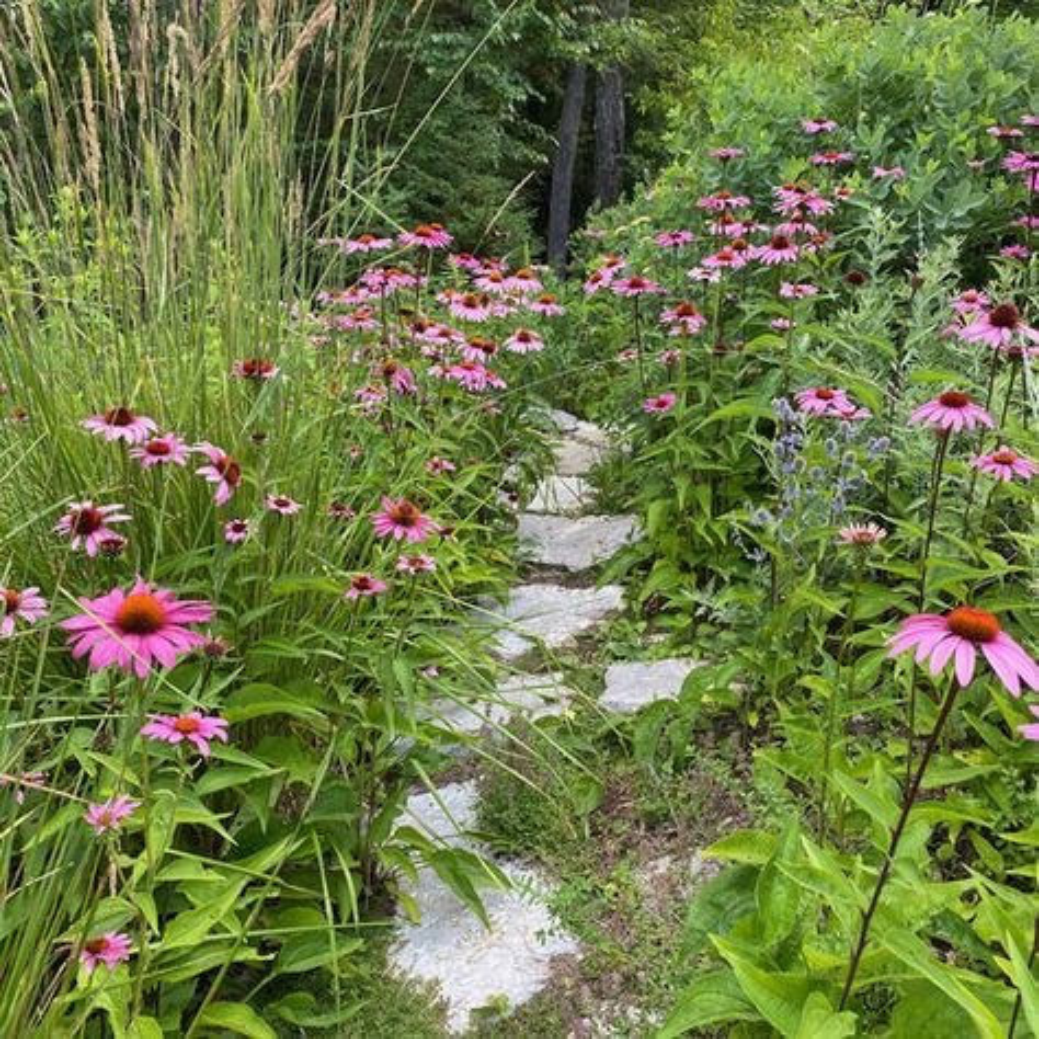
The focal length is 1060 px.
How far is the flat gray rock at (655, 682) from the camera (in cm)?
239.8
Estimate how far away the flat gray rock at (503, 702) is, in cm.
242.0
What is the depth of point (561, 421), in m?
4.469
